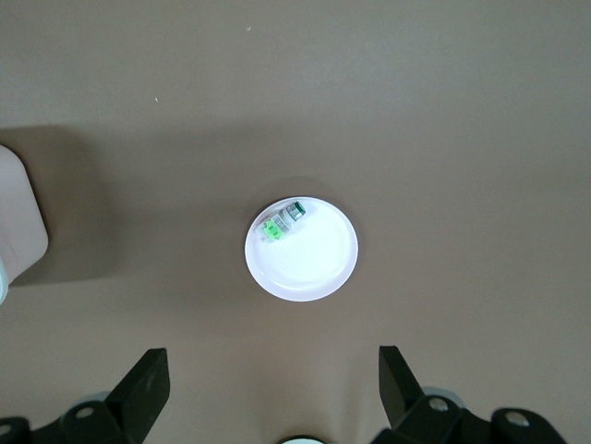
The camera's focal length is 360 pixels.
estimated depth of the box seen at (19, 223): 20.1 in.
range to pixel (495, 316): 25.6 in.
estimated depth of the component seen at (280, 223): 22.0 in.
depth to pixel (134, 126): 21.1 in.
